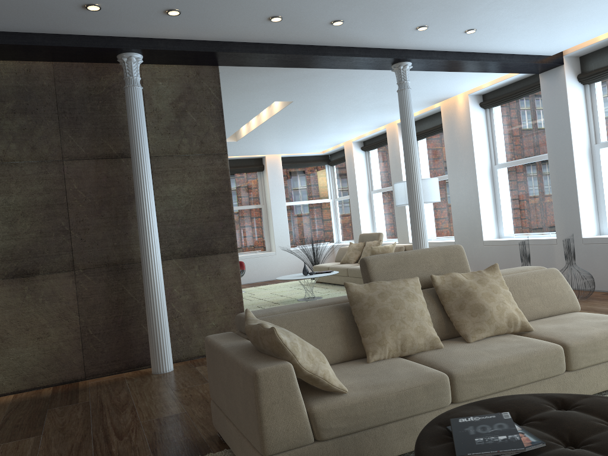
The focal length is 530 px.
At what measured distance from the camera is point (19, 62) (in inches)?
184

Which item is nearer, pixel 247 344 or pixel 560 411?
pixel 560 411

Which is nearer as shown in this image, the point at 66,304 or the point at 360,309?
the point at 360,309

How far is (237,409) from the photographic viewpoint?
2526 millimetres

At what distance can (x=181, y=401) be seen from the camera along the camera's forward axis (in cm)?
385

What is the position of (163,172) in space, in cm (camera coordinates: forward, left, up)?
(512, 136, 54)

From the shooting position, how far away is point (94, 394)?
4.28 m

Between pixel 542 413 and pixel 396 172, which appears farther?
pixel 396 172

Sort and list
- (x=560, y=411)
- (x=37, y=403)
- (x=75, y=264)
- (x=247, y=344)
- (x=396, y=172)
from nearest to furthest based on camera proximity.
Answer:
(x=560, y=411) < (x=247, y=344) < (x=37, y=403) < (x=75, y=264) < (x=396, y=172)

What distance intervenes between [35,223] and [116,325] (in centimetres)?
116

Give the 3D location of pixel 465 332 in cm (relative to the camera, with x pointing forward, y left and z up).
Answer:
(312, -96, -62)

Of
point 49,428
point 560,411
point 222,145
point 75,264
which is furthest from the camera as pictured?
point 222,145

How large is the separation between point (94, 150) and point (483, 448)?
4288mm

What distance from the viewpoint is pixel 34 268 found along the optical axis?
4.65 m

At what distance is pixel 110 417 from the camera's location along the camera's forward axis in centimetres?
364

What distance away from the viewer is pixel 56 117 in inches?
188

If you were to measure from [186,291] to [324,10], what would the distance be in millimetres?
2884

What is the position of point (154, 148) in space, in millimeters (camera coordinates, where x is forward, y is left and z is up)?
(5094, 1450, 773)

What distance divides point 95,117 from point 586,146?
19.4 feet

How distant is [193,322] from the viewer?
517 centimetres

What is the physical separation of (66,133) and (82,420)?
255 cm

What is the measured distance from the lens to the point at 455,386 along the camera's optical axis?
2622mm

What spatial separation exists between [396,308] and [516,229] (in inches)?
229
